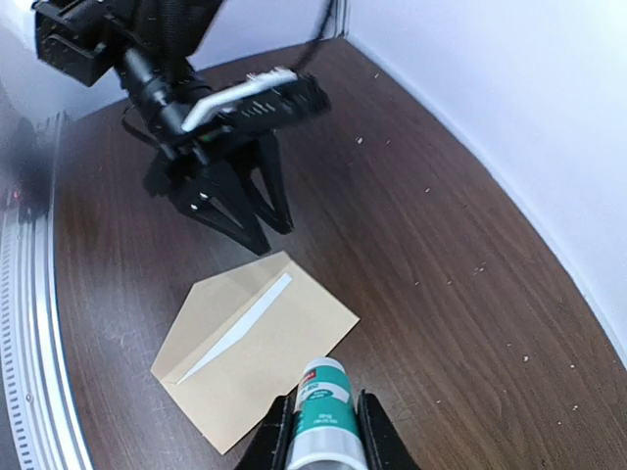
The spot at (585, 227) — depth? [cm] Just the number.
39.5
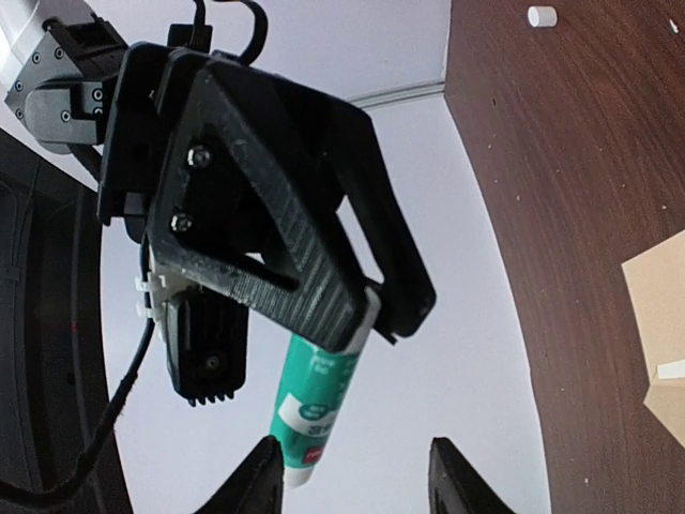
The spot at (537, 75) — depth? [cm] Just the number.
31.2
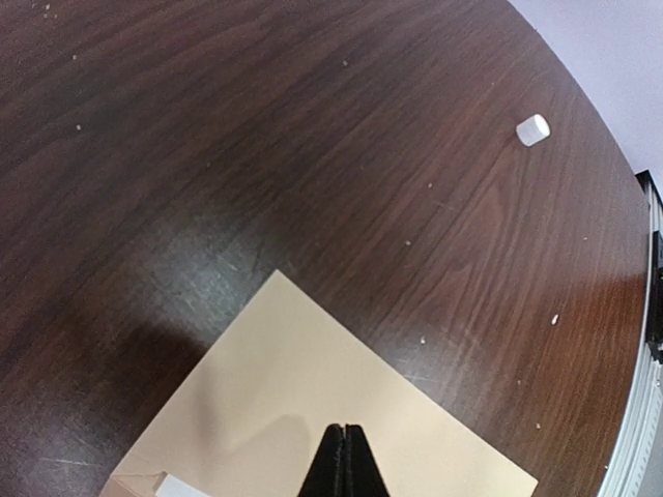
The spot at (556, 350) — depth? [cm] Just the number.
21.2
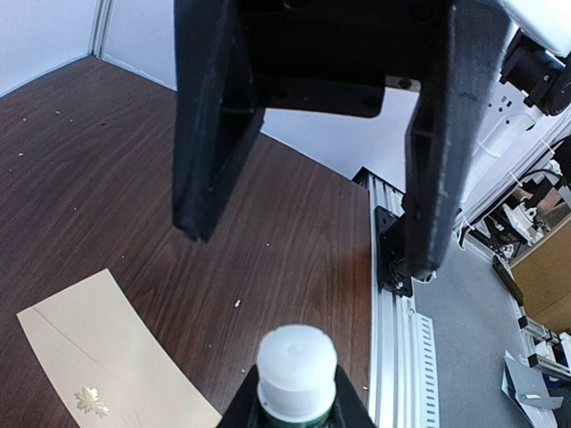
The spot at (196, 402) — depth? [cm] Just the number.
23.1
